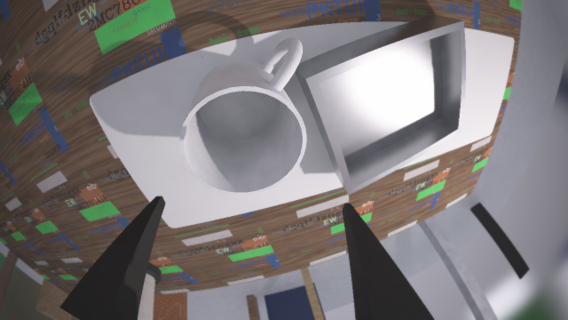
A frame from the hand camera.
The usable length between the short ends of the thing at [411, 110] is 18.0 cm.
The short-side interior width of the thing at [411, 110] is 14.3 cm.
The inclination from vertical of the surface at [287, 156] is 0°.
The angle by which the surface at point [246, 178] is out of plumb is 0°.
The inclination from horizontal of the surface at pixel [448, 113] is 90°.
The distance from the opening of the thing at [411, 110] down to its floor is 3.5 cm.
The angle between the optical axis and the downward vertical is 39°.
